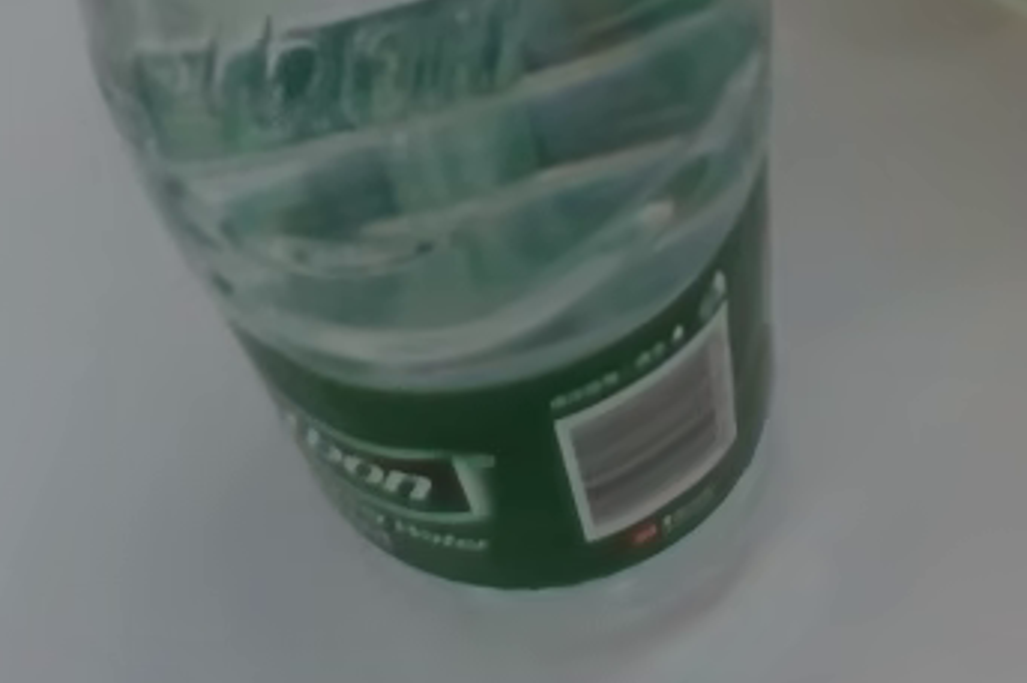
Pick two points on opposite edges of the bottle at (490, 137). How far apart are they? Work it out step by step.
Real size ≈ 5.8 cm
Endpoints: (129, 141), (763, 135)
Size in the image = sqrt((763 - 129)^2 + (141 - 135)^2) = 634 px
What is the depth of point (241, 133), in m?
0.147
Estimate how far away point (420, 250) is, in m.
0.152
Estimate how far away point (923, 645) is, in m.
0.228
